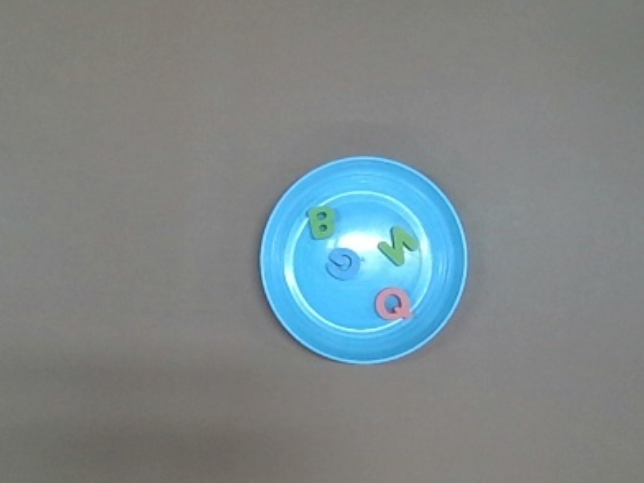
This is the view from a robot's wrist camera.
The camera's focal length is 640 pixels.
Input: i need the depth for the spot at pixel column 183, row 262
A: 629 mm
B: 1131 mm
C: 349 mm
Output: A
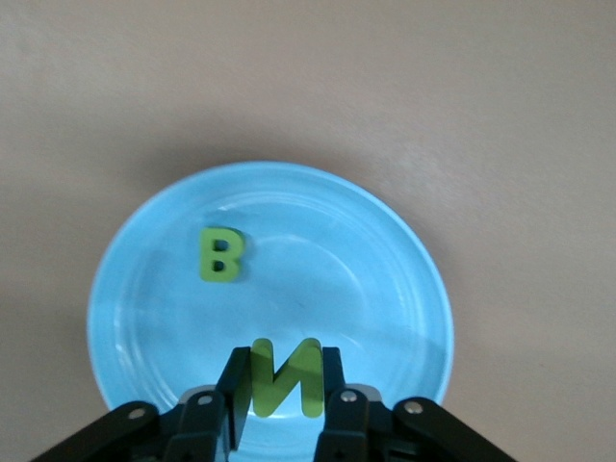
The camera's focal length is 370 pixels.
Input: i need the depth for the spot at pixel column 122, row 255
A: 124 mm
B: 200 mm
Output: B
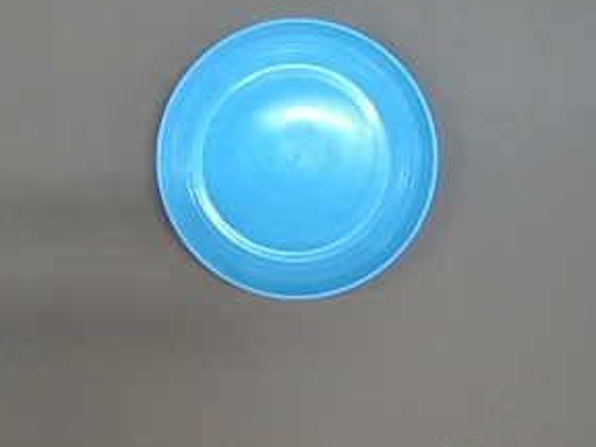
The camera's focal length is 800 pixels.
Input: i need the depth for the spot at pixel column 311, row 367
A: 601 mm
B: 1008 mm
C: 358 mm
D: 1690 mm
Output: A
